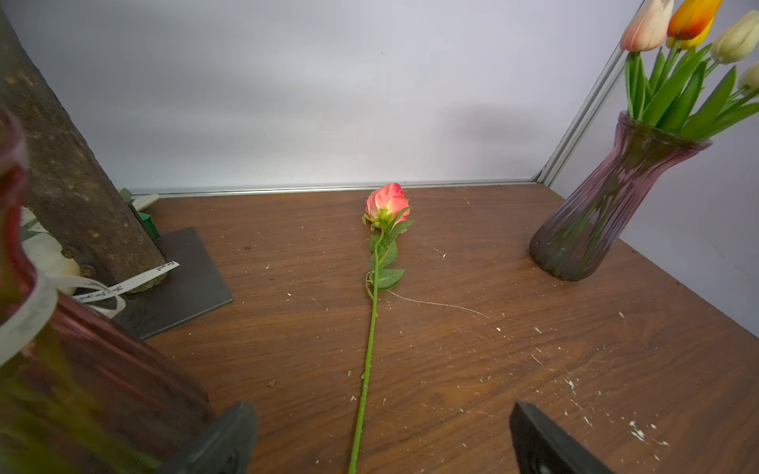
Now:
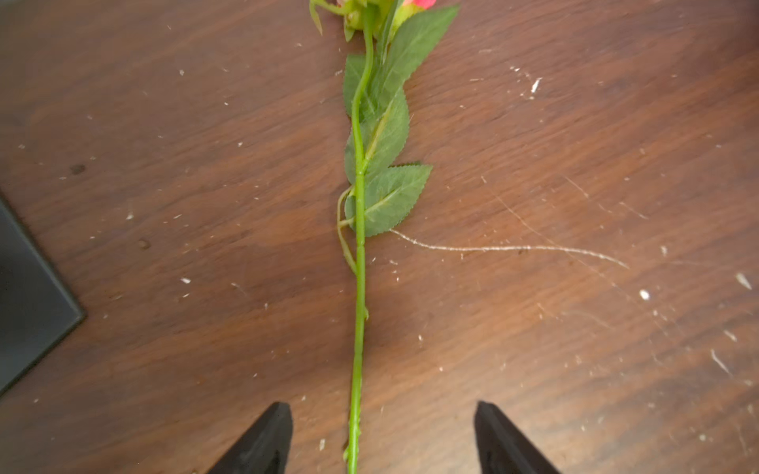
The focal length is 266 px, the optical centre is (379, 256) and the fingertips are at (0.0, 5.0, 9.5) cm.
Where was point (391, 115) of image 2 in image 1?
[390, 250]
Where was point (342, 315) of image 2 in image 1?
[364, 317]
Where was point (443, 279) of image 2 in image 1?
[410, 311]
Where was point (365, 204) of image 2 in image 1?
[378, 276]
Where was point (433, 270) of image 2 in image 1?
[406, 307]
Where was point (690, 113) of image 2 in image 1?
[503, 273]
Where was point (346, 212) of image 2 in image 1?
[370, 278]
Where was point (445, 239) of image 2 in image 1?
[411, 297]
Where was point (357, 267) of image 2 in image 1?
[374, 298]
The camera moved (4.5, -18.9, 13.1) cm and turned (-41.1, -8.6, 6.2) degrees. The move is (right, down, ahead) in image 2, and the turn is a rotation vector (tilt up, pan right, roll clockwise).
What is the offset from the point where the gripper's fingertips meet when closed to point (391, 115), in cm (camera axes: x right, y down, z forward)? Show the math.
Match in image 1: (390, 250)
Lens distortion: small
Corrected for the turn = (390, 250) rotated by (41.1, 8.6, -6.2) degrees = (429, 5)
Shift in y = 5 - 115 = -110 px
Pixels from centre = 5 - 256 = -251 px
Depth = (focal length * move down - pixels from centre * move ahead) / shift = (266 * (-18.9) - (-251) * 13.1) / (-110) = (-5027.4 - (-3288.1)) / (-110) = -1739.3 / (-110) = 15.8 cm
Right of the camera: about 0.7 cm
Down from the camera: about -7.8 cm
From the fingertips = (right, down, depth) - fingertips = (0.7, -7.8, 15.8) - (0.0, 5.0, 9.5) = (0.7, -12.8, 6.3) cm
Between the fingers? no
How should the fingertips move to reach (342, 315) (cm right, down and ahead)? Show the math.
Match in image 1: (364, 317)
Lens distortion: small
Corrected for the turn = (364, 317) rotated by (41.1, 8.6, -6.2) degrees = (402, 112)
Shift in y = 112 - 315 = -203 px
Pixels from centre = 112 - 256 = -144 px
Depth = (focal length * move down - pixels from centre * move ahead) / shift = (266 * (-18.9) - (-144) * 13.1) / (-203) = (-5027.4 - (-1886.4)) / (-203) = -3141 / (-203) = 15.5 cm
Right of the camera: about -2.1 cm
Down from the camera: about 3.2 cm
From the fingertips = (right, down, depth) - fingertips = (-2.1, 3.2, 15.5) - (0.0, 5.0, 9.5) = (-2.1, -1.8, 6.0) cm
Between the fingers? no
